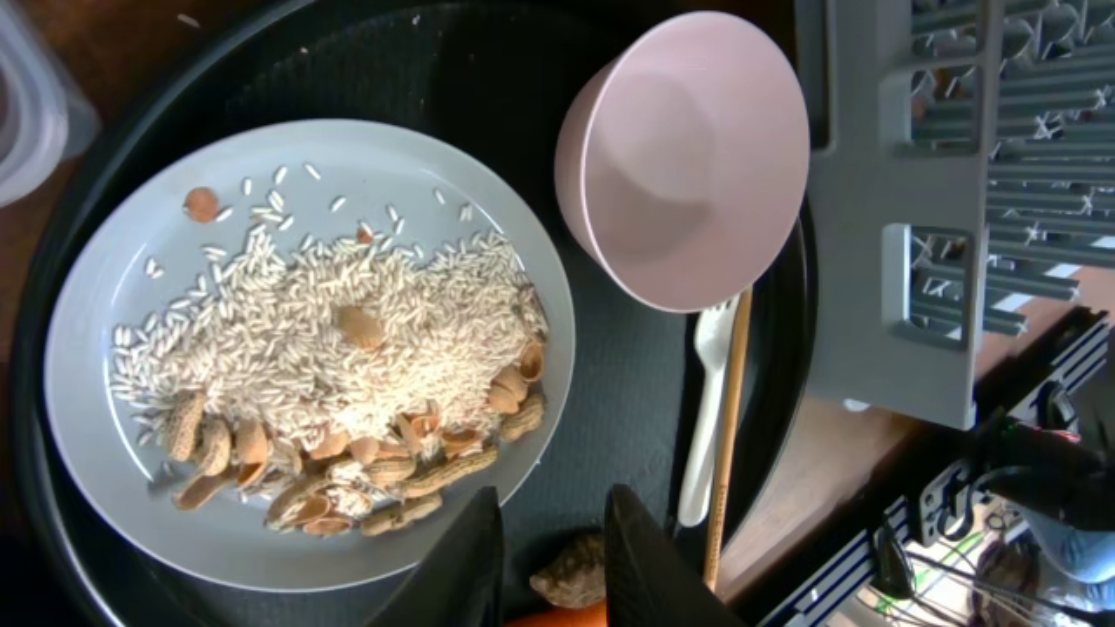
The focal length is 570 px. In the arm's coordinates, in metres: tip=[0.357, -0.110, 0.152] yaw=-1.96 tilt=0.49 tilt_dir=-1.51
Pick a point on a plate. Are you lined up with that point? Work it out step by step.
Plate: pixel (380, 164)
Where the gripper would land: (396, 318)
Gap right in the image ≈ -0.001 m
Gap up in the image ≈ 0.058 m
Image right, in the arm's axes = (cos(yaw), sin(yaw)) = (cos(-1.96), sin(-1.96)) = (-0.379, -0.925)
Image up, in the arm's axes = (-sin(yaw), cos(yaw)) = (0.925, -0.379)
Move = gap right · image right + gap up · image up = -0.001 · (-0.379, -0.925) + 0.058 · (0.925, -0.379) = (0.054, -0.021) m
Goal = tip + move = (0.357, -0.110) + (0.054, -0.021) = (0.411, -0.131) m
Length of the move = √(0.054² + (-0.021)²) = 0.058 m
Lined up (within 0.02 m)? 0.058 ≥ 0.02, so no
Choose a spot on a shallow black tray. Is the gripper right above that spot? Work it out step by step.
Shallow black tray: pixel (466, 72)
Where the gripper would land: (396, 318)
Gap right in the image ≈ 0.036 m
Gap up in the image ≈ 0.095 m
Image right, in the arm's axes = (cos(yaw), sin(yaw)) = (cos(-1.96), sin(-1.96)) = (-0.379, -0.925)
Image up, in the arm's axes = (-sin(yaw), cos(yaw)) = (0.925, -0.379)
Move = gap right · image right + gap up · image up = 0.036 · (-0.379, -0.925) + 0.095 · (0.925, -0.379) = (0.074, -0.069) m
Goal = tip + move = (0.357, -0.110) + (0.074, -0.069) = (0.431, -0.179) m
Length of the move = √(0.074² + (-0.069)²) = 0.101 m
Lined up (within 0.02 m)? 0.101 ≥ 0.02, so no
